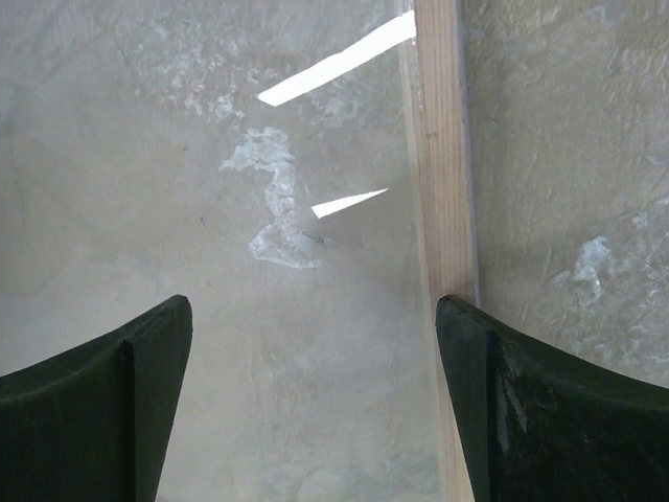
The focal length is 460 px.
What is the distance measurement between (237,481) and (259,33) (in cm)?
22.2

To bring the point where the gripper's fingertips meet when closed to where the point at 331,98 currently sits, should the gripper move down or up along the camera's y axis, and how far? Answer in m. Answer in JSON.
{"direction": "up", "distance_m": 0.073}

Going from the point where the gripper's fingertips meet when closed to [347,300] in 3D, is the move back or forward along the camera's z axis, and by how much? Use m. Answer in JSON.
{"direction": "forward", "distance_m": 0.039}

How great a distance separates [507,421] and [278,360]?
131mm

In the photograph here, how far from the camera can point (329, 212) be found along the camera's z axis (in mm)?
179

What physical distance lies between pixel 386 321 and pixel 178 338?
8.6cm

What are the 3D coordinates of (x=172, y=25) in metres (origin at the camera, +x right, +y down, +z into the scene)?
(-0.063, -0.088, 0.175)

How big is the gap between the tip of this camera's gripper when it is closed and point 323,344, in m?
0.06

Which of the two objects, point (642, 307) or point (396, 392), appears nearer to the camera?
point (642, 307)

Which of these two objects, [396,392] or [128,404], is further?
[396,392]

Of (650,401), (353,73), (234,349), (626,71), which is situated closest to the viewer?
(650,401)

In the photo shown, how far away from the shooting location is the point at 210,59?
0.17 meters

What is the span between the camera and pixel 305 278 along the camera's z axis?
192 mm

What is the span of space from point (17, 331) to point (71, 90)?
157 millimetres

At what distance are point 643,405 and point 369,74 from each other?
0.424 ft

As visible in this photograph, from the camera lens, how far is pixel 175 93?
7.25 inches

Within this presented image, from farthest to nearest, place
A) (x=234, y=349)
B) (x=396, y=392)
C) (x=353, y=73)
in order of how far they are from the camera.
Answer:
(x=234, y=349) → (x=396, y=392) → (x=353, y=73)

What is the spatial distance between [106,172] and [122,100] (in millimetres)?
35

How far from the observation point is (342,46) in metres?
0.16

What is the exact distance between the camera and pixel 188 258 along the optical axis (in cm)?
20.8

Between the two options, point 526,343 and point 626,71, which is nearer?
point 526,343

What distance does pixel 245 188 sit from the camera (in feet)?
0.62

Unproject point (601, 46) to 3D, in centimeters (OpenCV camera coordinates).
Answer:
(7.8, -6.0, 13.5)

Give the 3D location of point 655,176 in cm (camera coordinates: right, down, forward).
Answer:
(9.8, -2.3, 14.1)

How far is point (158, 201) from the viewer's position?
0.20 metres

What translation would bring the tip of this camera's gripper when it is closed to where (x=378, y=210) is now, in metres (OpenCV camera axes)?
(0.023, -0.033, 0.023)

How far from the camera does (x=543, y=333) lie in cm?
16.7
